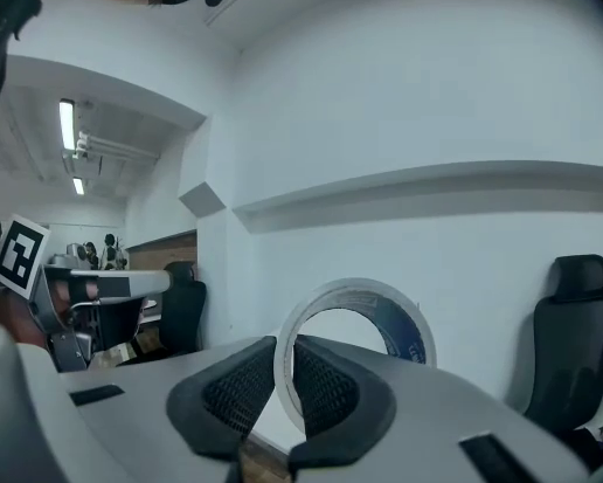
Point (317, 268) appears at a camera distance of 0.88 m.
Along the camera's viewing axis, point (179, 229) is 1.48 m out.
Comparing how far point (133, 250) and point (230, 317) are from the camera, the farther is point (133, 250).
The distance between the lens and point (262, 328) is 1.04 m.
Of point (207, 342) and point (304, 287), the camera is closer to point (304, 287).
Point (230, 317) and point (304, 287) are 0.48 m apart.
